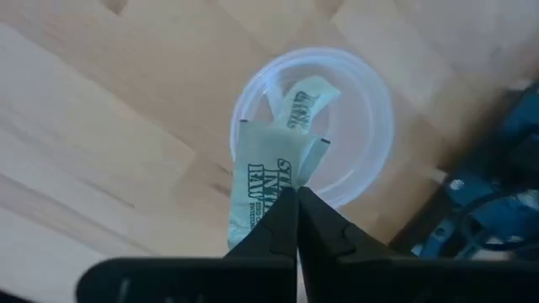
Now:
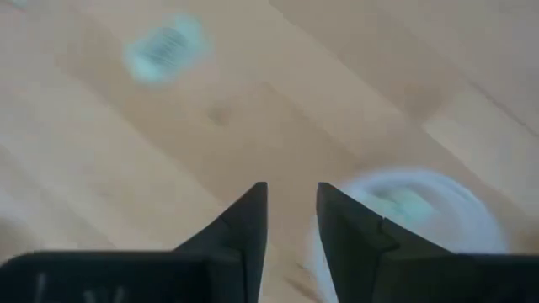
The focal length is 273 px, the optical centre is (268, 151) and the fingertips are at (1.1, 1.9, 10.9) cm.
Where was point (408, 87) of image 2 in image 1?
out of view
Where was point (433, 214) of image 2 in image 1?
[339, 97]
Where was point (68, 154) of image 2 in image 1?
out of view
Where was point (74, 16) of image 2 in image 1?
out of view
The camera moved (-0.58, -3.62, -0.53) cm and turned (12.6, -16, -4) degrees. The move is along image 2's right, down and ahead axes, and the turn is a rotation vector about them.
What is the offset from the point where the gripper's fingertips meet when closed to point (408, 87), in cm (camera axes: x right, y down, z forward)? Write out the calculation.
Match in image 1: out of view, so can't triangulate
Depth by eye ≈ 20.3 cm
Right of the camera = (x - centre x) × depth / focal length = (408 - 268) × 20.3 / 273 = 10.4 cm
Down from the camera = (y - centre y) × depth / focal length = (87 - 151) × 20.3 / 273 = -4.8 cm
Offset = (right, down, depth) - fingertips = (10.4, -4.8, 20.3) - (1.1, 1.9, 10.9) = (9.3, -6.7, 9.4) cm
Would closing now pinch that exact spot? no
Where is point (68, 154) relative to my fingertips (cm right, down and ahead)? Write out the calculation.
Match in image 1: out of view, so can't triangulate
Depth by eye ≈ 23.9 cm
Right of the camera ≈ -17.7 cm
Down from the camera ≈ 0.3 cm
Offset = (right, down, depth) - fingertips = (-17.7, 0.3, 23.9) - (1.1, 1.9, 10.9) = (-18.8, -1.6, 13.0) cm
Would closing now pinch that exact spot? no
